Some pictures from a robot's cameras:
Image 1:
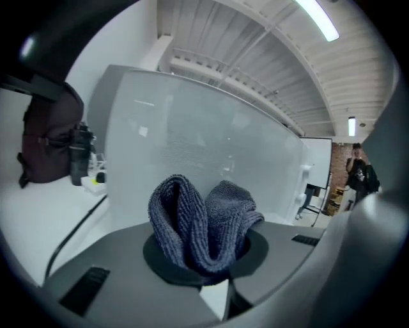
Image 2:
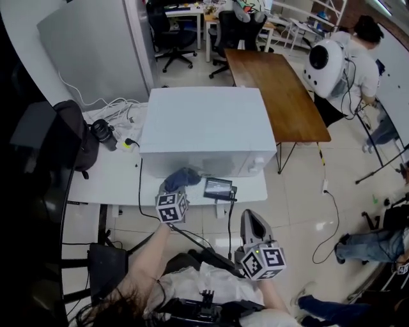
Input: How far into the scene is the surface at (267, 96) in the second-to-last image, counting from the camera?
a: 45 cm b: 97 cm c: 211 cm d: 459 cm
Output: c: 211 cm
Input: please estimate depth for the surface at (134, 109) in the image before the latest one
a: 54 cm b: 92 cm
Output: a: 54 cm
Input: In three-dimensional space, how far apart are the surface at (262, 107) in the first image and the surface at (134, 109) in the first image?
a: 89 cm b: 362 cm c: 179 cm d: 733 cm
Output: b: 362 cm
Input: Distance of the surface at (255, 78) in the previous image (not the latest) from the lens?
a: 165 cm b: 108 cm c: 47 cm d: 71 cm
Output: a: 165 cm
